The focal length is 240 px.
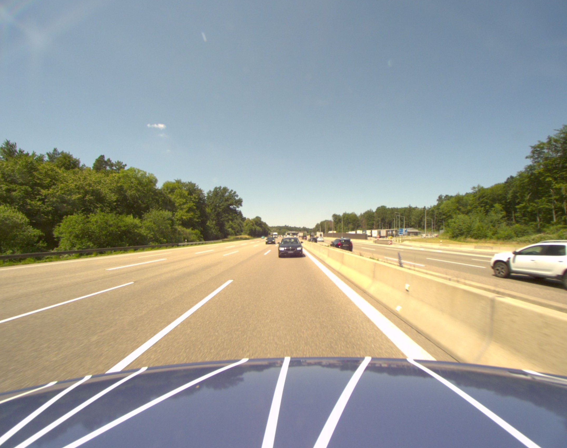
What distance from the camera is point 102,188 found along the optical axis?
44022 mm

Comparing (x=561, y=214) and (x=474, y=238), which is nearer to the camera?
(x=474, y=238)

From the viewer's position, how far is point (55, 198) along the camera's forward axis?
3539 cm

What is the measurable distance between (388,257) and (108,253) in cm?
2906

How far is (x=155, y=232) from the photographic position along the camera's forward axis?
4359 cm

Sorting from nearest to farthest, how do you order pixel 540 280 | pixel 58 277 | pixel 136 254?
pixel 540 280 < pixel 58 277 < pixel 136 254

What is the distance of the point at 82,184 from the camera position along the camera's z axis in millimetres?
40108

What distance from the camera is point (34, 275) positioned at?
40.6 feet

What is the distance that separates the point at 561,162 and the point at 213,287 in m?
94.7

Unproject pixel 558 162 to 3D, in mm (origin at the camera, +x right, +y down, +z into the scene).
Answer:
(73821, -16161, 63848)

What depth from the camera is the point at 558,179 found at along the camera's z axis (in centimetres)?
6395

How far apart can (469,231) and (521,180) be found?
3838 cm

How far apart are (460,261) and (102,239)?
1583 inches

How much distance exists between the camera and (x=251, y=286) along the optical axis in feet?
25.7

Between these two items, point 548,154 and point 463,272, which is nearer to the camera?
point 463,272

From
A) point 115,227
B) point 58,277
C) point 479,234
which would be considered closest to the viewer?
point 58,277

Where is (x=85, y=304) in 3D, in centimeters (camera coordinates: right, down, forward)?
(-530, 216, 634)

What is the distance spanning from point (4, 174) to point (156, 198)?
30.8 m

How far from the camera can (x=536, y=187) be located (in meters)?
72.6

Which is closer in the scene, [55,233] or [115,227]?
[55,233]

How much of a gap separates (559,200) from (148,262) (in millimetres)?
117461

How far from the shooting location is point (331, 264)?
441 inches

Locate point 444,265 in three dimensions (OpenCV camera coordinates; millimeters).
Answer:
(10162, 2653, 14726)
